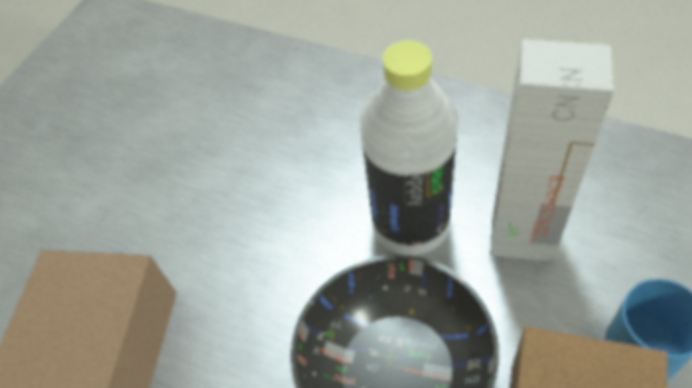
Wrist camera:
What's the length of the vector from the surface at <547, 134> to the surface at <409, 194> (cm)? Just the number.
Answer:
10.9
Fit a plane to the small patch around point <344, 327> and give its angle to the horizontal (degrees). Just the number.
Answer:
38
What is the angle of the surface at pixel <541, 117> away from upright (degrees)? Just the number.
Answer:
0
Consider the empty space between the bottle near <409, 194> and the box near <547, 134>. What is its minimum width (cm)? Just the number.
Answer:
3.3
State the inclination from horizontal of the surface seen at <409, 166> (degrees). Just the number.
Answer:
89
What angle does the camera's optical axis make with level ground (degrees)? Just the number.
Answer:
55
